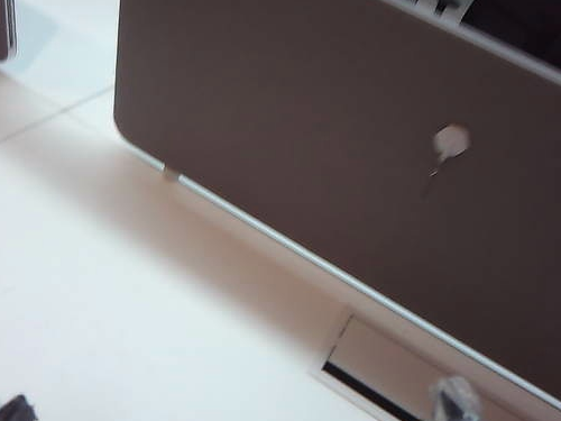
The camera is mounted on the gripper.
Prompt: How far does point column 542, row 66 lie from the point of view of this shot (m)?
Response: 0.437 m

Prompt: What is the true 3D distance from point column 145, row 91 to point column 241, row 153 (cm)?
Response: 15.1 cm

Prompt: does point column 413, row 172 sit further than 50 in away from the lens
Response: nope

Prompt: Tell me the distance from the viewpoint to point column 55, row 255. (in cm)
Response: 58.8 cm

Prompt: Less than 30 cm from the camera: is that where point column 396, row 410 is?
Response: nope

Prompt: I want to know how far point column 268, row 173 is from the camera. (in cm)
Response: 63.1 cm

